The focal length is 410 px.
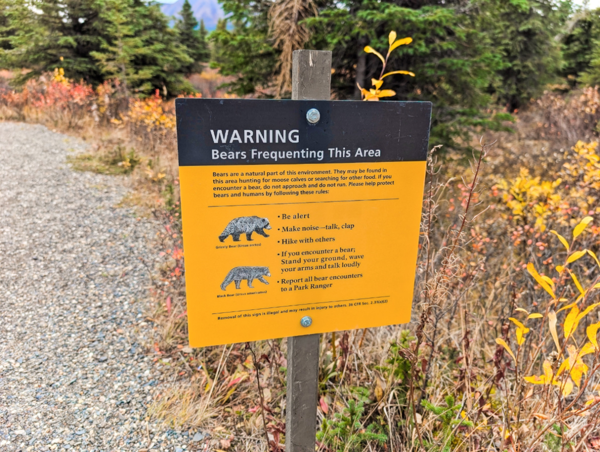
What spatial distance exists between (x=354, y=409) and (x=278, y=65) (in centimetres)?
418

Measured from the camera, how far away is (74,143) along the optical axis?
783 centimetres

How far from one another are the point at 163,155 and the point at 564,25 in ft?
55.4

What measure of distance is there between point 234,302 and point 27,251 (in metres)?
3.68

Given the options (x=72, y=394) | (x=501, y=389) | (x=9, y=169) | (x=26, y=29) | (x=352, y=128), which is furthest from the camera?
(x=26, y=29)

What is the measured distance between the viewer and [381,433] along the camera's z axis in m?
1.88

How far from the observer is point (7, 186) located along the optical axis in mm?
5605

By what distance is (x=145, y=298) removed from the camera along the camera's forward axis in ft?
11.3

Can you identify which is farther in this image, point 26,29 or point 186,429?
point 26,29

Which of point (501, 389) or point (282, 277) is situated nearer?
point (282, 277)

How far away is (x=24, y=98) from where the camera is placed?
35.4 ft

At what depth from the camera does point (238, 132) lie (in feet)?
4.36

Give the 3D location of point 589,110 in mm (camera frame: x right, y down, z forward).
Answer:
(6027, -2408, 8430)

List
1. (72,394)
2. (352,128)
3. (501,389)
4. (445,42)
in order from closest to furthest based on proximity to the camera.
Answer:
(352,128), (501,389), (72,394), (445,42)

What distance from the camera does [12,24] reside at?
12008 mm

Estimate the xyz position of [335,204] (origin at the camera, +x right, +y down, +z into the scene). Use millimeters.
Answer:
(131, -80, 1483)

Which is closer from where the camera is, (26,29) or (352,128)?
(352,128)

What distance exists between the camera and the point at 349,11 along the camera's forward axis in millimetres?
4918

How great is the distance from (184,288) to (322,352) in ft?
4.06

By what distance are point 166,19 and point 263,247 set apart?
14058 mm

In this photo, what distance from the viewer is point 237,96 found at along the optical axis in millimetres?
5812

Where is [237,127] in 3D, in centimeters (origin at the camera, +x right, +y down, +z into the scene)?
(-20, -32, 133)

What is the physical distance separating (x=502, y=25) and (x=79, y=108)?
1243 cm
